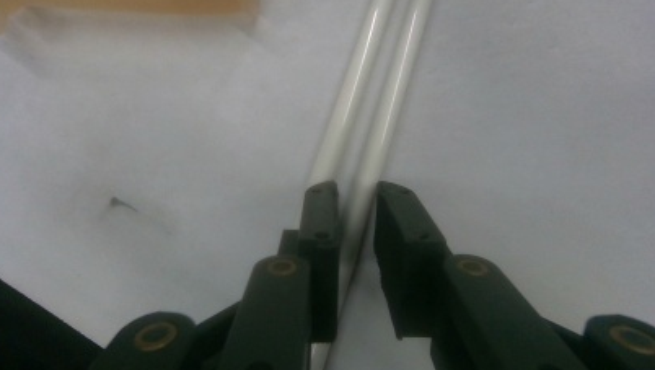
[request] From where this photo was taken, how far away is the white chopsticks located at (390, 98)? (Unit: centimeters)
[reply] roughly 10.8 cm
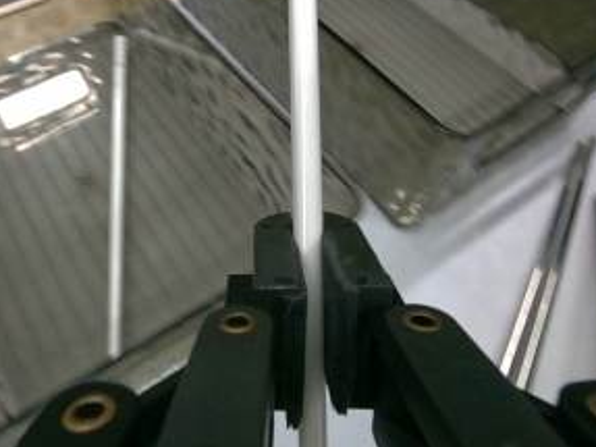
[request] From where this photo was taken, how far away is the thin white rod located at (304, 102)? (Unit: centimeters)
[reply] roughly 9.7 cm
